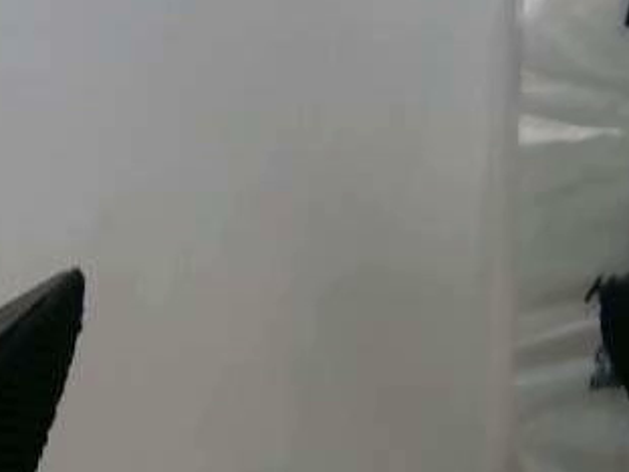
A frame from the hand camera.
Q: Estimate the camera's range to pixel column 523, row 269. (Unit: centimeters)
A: Approximately 47.1 centimeters
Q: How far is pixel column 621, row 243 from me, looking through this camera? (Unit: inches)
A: Approximately 18.5 inches
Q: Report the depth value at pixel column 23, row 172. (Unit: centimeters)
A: Approximately 47.2 centimeters
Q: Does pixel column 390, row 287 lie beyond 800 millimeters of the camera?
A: No
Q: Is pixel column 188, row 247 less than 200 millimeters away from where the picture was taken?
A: No
